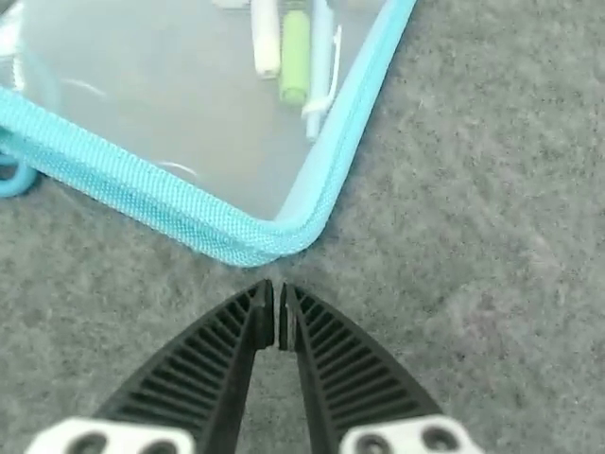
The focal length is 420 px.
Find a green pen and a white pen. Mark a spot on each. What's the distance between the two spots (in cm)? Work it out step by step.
Green pen: pixel (295, 54), depth ~ 19.1 cm
White pen: pixel (265, 37), depth ~ 18.9 cm
Gap in the image plane ~ 1.5 cm
Depth gap = 19.1 - 18.9 = 0.2 cm
Distance = sqrt(gap in the image plane**2 + depth gap**2) = sqrt(1.5**2 + 0.2**2) = 1.5 cm
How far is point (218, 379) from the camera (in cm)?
9.2
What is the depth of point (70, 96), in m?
0.161
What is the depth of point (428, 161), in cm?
19.3
